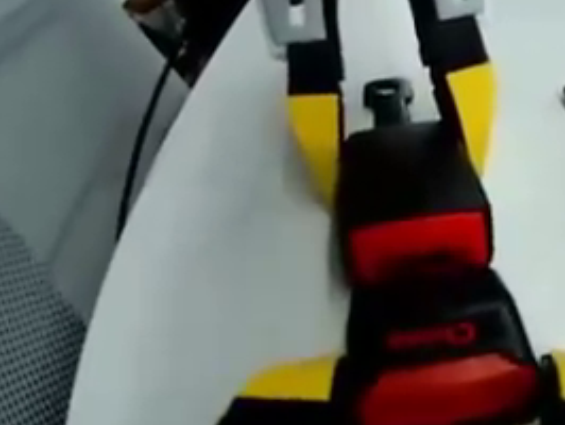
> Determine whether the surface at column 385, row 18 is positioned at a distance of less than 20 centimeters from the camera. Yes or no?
No
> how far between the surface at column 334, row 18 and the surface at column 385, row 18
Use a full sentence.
The distance of the surface at column 334, row 18 from the surface at column 385, row 18 is about 20 centimeters.
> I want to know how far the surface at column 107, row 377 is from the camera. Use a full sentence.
The z-distance from the camera to the surface at column 107, row 377 is 16 centimeters.
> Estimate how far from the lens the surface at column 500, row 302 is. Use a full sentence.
In camera coordinates, the surface at column 500, row 302 has a depth of 11 centimeters.
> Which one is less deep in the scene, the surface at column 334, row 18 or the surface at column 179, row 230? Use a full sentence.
Looking at the surface at column 334, row 18 and the surface at column 179, row 230, the camera sits closer to the surface at column 334, row 18.
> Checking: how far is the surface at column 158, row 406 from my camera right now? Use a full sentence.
From the look of it, the surface at column 158, row 406 is 15 centimeters from the camera.
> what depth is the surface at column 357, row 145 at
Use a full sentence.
The depth of the surface at column 357, row 145 is 18 centimeters.
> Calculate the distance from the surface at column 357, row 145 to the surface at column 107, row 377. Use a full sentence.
distance from the surface at column 357, row 145 to the surface at column 107, row 377 is roughly 14 centimeters
